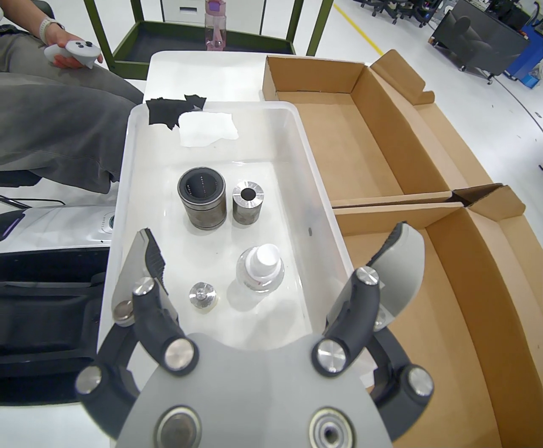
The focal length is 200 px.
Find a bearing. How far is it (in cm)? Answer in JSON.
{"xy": [202, 205], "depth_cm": 21.5}
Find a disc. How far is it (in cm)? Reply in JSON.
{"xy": [202, 296], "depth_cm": 19.6}
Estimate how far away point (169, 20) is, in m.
1.43
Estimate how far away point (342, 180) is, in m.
0.34
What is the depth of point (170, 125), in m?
0.25
